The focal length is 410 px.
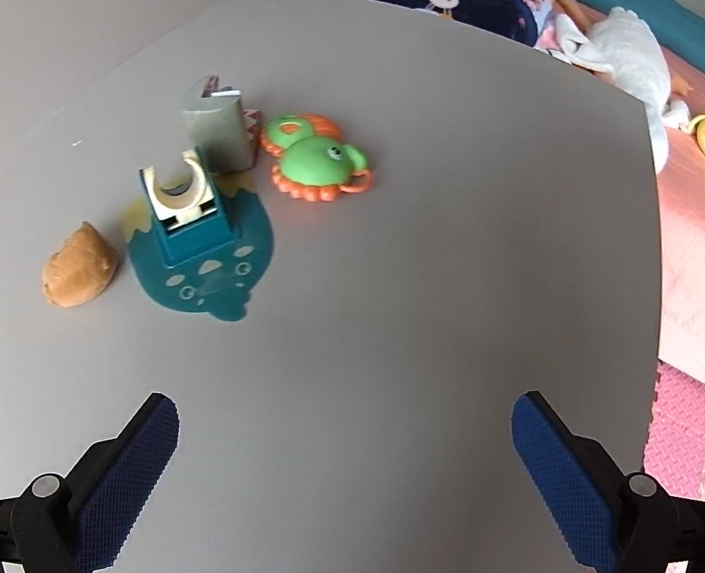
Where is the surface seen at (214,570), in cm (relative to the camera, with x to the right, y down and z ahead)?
(-5.5, 11.4, 12.9)

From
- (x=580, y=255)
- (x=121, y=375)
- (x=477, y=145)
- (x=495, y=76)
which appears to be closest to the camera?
(x=121, y=375)

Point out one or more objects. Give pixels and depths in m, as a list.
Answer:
- grey cardboard tube [213, 127]: 0.188 m
- grey desk [412, 281]: 0.201 m
- teal tape dispenser [195, 231]: 0.193 m

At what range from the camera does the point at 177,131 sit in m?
0.256

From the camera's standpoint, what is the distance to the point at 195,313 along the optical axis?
187 millimetres

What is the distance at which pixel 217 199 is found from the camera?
0.611 feet

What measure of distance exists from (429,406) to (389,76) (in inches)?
9.99

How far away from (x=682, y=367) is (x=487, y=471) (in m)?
1.184

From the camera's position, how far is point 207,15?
36.9 centimetres

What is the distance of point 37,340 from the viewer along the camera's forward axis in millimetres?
173

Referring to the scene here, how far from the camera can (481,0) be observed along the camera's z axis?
0.475 metres

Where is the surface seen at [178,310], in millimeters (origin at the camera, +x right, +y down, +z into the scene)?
(-84, 11, 187)

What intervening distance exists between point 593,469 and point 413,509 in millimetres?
98

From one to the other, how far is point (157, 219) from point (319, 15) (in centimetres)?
31.9

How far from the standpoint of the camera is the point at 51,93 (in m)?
0.262

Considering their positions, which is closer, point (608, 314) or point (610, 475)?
point (610, 475)

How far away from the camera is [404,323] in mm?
190

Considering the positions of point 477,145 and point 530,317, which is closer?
point 530,317
